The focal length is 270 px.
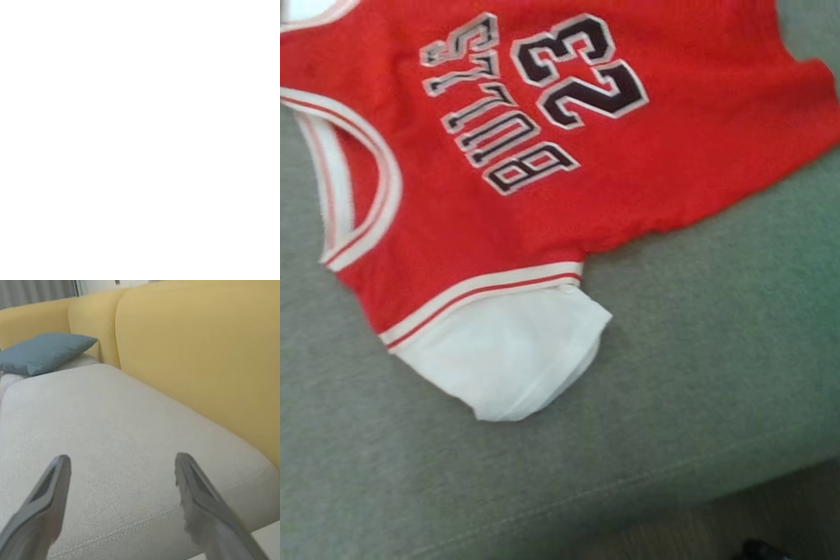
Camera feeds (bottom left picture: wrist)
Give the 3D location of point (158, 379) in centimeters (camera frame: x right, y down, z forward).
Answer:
(6.8, -14.7, 103.9)

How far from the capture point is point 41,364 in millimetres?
1331

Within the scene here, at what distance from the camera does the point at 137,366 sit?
1.195 metres

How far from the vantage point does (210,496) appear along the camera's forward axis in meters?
0.082

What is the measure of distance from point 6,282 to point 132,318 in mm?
2523

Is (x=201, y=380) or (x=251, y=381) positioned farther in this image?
(x=201, y=380)

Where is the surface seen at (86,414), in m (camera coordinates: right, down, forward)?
(-0.149, -0.014, 0.757)

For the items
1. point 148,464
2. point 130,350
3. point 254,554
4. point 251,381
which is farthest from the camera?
point 130,350

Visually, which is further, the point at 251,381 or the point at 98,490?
the point at 251,381

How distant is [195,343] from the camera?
77.7 cm

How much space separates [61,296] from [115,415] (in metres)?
2.955

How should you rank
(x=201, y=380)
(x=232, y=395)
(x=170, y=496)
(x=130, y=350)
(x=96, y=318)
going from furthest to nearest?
(x=96, y=318)
(x=130, y=350)
(x=201, y=380)
(x=232, y=395)
(x=170, y=496)

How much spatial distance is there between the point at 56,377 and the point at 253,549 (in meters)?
1.216

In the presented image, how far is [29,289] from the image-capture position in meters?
3.040

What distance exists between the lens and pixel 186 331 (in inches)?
31.61

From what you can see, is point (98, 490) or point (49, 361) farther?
point (49, 361)

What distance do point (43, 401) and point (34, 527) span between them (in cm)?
89.1

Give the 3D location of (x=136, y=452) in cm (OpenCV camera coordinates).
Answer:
(-0.8, 6.7, 55.1)

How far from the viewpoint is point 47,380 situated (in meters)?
1.154

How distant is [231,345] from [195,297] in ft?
0.687

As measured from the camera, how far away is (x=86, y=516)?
1.393ft

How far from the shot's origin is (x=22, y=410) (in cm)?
87.6

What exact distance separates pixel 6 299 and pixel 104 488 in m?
3.217
